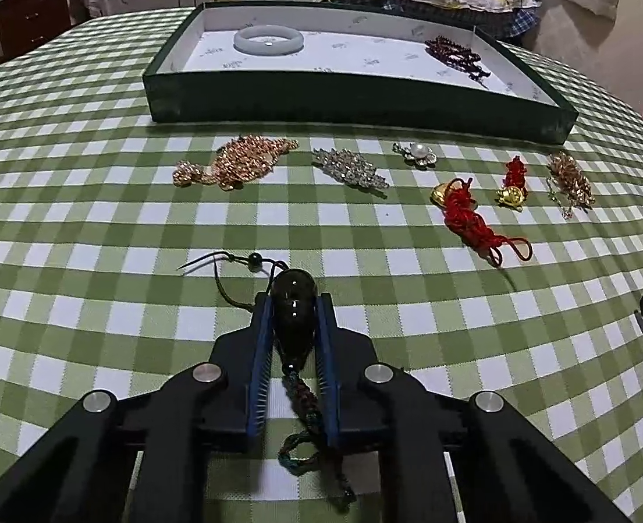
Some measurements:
The distance between the camera and the green checked cloth at (x=3, y=248) comes out to 13.0 cm.
The camera is separated from the dark oval stone pendant at (x=294, y=315) by 11.8 cm.
Between point (x=525, y=124) and point (x=363, y=31), the one that comes first in depth is point (x=525, y=124).
The z-distance from the camera to the dark green tray at (x=352, y=105) is 21.1 cm.
The z-distance from the camera to point (x=17, y=124) is 19.5 cm.
